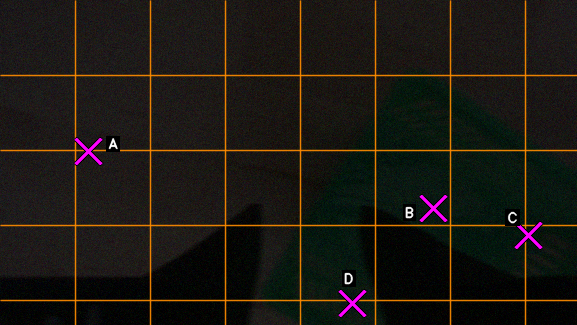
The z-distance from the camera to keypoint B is 17.3 centimetres.
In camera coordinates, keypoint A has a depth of 16.9 centimetres.
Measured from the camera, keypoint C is 17.6 centimetres away.
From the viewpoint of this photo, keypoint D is 17.4 centimetres away.
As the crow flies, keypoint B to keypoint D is 7.5 centimetres.
